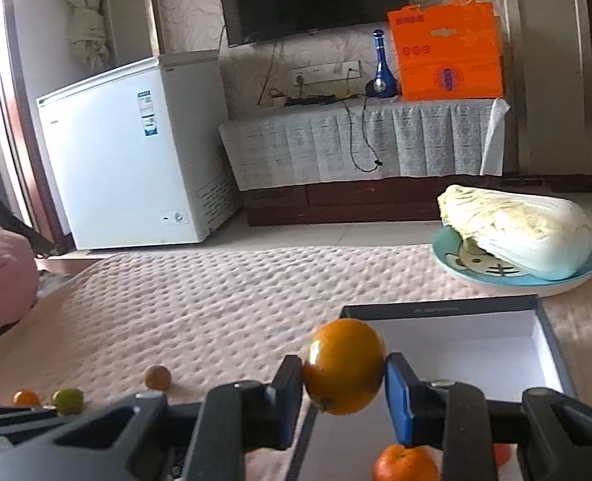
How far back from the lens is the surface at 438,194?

174 centimetres.

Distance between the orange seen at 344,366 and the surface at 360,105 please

174 centimetres.

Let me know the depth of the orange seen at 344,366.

12 centimetres.

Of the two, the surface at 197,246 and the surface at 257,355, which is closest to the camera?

The surface at 257,355.

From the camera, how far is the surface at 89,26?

226 centimetres.

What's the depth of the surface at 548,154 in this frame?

184 centimetres.

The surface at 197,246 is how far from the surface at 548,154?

169 centimetres.

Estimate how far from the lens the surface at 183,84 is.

185 centimetres.

